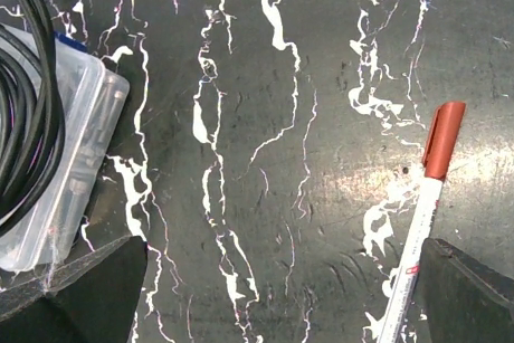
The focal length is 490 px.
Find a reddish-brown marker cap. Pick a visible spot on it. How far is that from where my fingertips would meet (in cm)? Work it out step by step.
Where the fingertips would meet: at (278, 248), depth ≈ 14.9 cm
Reddish-brown marker cap: at (447, 121), depth ≈ 25.2 cm
Ahead = object depth − fingertip depth = 25.2 − 14.9 = 10.3 cm
Right of the fingertips ≈ 8.2 cm
Down from the fingertips ≈ -5.4 cm
Total distance = √(ahead² + right² + down²) = √(10.3² + 8.2² + (-5.4)²) = 14.2 cm
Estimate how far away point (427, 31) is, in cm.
26.7
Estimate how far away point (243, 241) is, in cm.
28.6
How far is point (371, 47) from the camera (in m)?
0.27
